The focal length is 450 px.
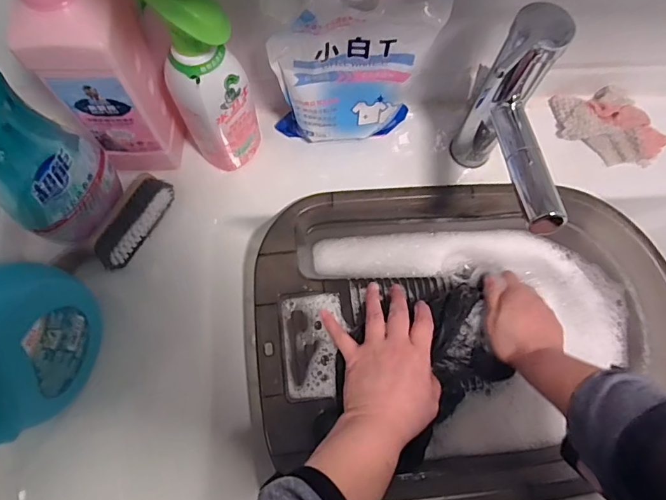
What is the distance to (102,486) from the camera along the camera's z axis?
1.440 ft

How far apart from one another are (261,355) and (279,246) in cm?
11.7

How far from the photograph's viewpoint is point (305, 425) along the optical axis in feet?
1.511

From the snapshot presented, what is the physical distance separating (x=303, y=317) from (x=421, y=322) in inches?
4.93

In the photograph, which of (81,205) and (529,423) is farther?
(529,423)

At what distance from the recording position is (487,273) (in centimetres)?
55.4

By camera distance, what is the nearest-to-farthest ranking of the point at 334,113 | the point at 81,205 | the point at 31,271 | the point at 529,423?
the point at 31,271 → the point at 81,205 → the point at 334,113 → the point at 529,423

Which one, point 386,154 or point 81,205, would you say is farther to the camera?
point 386,154

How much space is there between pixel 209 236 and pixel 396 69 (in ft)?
0.874

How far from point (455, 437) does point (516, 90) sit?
0.380 m

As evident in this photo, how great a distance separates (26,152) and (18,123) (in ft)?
0.082

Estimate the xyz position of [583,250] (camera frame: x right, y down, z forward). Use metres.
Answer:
(0.315, 0.000, 0.573)

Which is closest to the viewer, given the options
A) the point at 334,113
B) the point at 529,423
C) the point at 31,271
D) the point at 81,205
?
the point at 31,271

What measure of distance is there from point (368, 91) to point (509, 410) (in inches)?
15.58

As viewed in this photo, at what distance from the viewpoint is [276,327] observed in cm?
47.6

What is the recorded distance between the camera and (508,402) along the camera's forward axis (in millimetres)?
539

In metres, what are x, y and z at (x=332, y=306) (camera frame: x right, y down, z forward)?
(-0.001, 0.060, 0.492)

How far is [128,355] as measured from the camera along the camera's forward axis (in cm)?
47.7

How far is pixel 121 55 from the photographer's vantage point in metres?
0.362

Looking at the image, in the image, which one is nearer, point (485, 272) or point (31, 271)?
point (31, 271)

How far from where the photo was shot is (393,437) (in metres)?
0.394

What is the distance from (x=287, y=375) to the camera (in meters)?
0.472

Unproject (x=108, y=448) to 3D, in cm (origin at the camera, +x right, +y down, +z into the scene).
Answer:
(-22.2, 19.5, 44.9)
